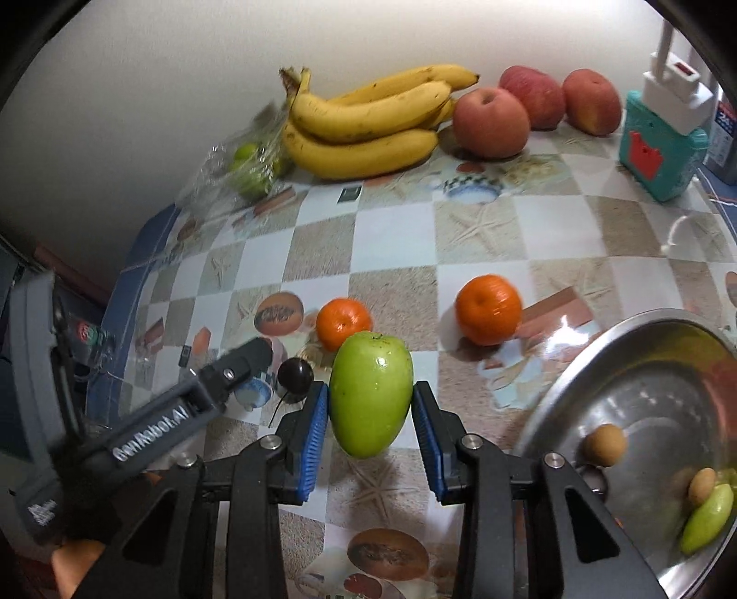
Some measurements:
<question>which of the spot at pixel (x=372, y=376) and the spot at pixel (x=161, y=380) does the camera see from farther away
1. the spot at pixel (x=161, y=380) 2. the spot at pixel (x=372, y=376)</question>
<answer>1. the spot at pixel (x=161, y=380)</answer>
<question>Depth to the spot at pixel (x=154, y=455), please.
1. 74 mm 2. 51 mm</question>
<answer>1. 74 mm</answer>
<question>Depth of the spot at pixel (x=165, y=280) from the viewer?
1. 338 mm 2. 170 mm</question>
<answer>1. 338 mm</answer>
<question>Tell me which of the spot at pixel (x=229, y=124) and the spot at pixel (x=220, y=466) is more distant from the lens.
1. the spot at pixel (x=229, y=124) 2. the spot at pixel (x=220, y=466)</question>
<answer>1. the spot at pixel (x=229, y=124)</answer>
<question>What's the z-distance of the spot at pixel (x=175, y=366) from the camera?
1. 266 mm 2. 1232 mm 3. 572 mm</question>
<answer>1. 266 mm</answer>
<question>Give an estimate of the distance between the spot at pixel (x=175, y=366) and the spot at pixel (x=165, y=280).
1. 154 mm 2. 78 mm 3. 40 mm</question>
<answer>1. 154 mm</answer>
